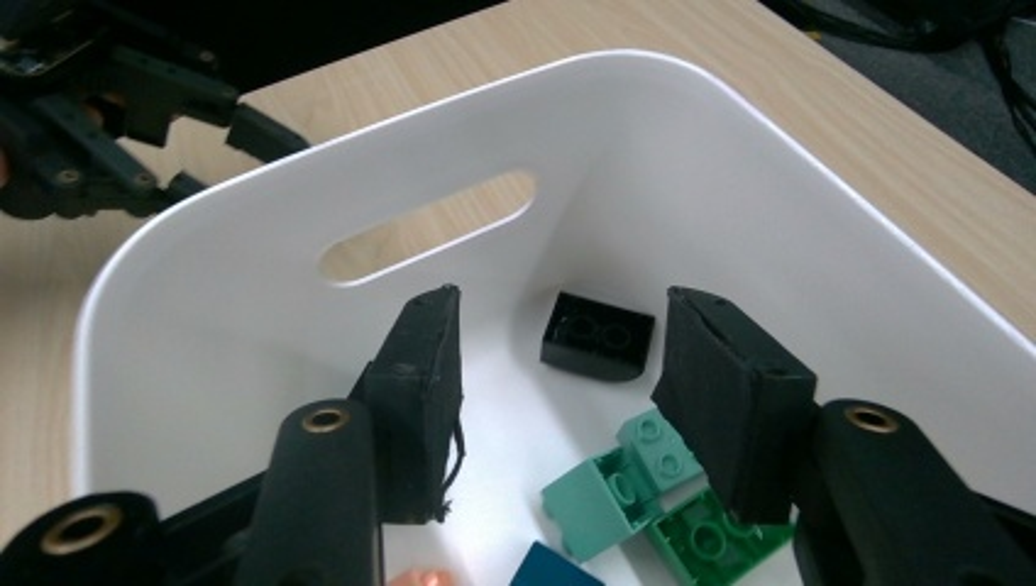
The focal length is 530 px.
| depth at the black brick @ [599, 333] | 10 in |
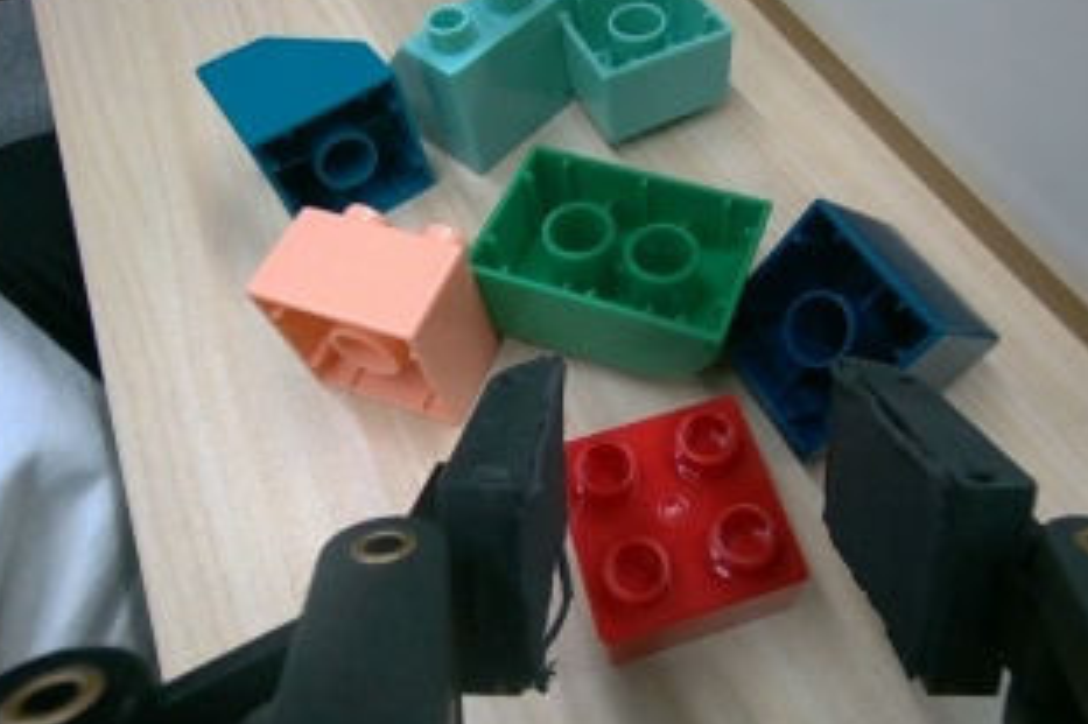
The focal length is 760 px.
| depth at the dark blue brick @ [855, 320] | 5 in |
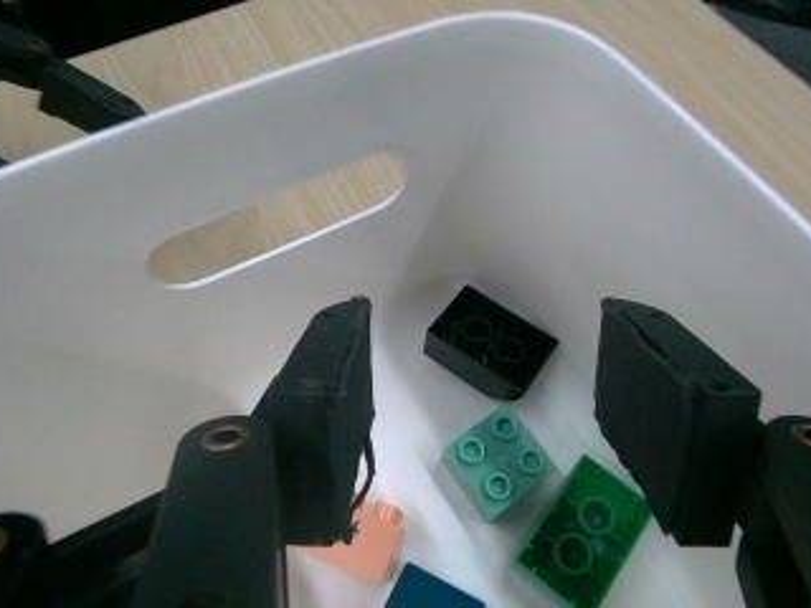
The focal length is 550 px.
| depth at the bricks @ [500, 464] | 8 in |
